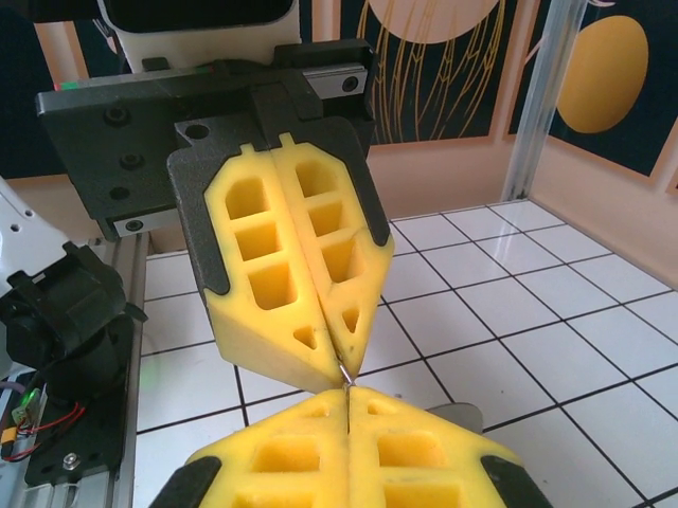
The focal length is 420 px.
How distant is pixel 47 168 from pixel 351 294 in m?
0.654

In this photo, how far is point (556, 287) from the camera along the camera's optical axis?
0.585m

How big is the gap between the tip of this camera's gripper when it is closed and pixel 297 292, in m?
0.031

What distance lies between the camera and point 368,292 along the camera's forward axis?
0.361ft

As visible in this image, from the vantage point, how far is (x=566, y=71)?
2.440ft

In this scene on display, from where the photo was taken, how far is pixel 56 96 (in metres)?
0.108

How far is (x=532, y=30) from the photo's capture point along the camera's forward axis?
28.25 inches

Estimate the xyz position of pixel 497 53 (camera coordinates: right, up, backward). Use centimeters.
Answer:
(27.6, 35.6, -72.1)

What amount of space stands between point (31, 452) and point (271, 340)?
385 millimetres

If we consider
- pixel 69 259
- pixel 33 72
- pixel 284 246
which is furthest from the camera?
pixel 33 72

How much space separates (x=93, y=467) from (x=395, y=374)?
0.952 ft

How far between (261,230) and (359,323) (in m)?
0.035

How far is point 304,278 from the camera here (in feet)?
0.347

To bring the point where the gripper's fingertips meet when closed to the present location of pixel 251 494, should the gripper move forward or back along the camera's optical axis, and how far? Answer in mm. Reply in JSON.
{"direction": "back", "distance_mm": 35}

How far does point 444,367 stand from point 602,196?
485mm

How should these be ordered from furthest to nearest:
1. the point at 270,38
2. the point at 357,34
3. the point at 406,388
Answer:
the point at 357,34, the point at 406,388, the point at 270,38

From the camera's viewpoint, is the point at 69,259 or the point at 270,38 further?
the point at 69,259

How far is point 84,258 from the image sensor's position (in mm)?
354

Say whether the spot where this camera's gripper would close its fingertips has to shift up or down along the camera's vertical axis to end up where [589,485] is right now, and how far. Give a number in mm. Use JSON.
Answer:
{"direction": "down", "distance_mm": 159}

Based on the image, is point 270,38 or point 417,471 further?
point 270,38

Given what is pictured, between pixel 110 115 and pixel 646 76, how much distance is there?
76.3 centimetres

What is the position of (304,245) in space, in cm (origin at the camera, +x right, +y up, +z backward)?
(-0.9, 0.3, -10.9)

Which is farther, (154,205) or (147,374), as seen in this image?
(147,374)

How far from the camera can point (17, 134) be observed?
1.838 feet

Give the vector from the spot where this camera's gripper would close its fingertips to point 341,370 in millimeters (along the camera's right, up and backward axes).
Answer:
(-1, 7, -10)

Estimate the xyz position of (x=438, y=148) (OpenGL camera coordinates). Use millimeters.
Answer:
(186, 206, -782)

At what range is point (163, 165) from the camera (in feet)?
0.423
